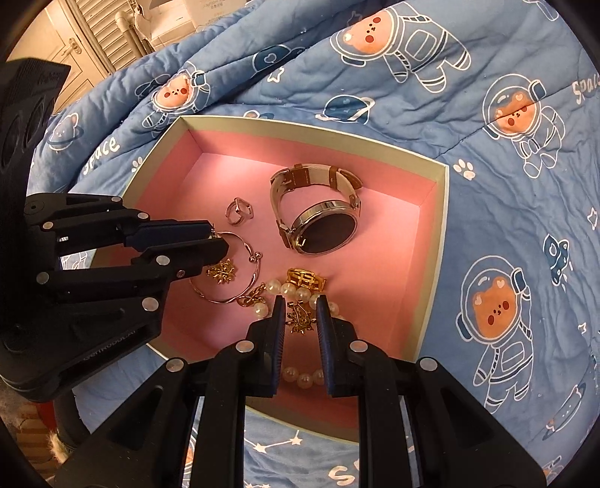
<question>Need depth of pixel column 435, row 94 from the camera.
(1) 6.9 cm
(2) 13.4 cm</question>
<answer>2</answer>
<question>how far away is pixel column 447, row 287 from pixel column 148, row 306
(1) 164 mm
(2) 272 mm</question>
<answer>1</answer>
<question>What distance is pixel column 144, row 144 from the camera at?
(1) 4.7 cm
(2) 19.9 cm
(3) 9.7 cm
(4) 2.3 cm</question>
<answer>2</answer>
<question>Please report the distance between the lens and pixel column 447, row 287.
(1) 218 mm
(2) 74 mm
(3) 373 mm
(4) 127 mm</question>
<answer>4</answer>
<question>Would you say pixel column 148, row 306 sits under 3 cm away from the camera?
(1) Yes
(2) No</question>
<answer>2</answer>
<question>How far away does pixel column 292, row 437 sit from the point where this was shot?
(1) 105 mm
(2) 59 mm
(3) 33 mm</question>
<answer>1</answer>
